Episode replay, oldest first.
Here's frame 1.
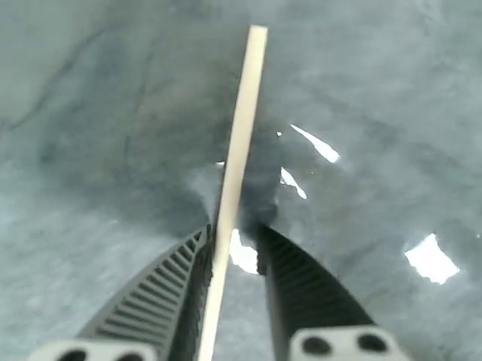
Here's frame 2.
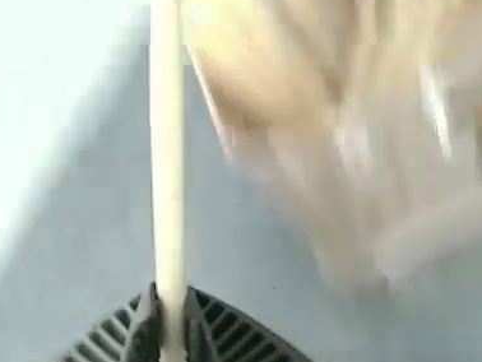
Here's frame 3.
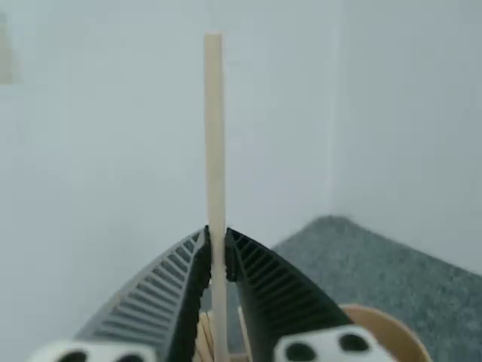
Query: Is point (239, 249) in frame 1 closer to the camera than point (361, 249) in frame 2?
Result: Yep.
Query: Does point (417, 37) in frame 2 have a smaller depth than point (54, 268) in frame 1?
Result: Nope.
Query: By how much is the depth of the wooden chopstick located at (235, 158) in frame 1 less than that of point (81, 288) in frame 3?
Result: 277 mm.
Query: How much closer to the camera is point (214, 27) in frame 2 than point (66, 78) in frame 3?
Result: 87 mm.
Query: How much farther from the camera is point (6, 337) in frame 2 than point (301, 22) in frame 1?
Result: 342 mm.
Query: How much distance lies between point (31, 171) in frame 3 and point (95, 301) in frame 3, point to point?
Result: 176 mm.
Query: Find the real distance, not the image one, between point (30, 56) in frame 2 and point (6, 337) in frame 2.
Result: 215 mm.
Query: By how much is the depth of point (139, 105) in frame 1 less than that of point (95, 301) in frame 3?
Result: 306 mm.
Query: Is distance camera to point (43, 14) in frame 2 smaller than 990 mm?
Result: Yep.
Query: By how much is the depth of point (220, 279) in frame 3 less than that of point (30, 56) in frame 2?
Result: 304 mm.
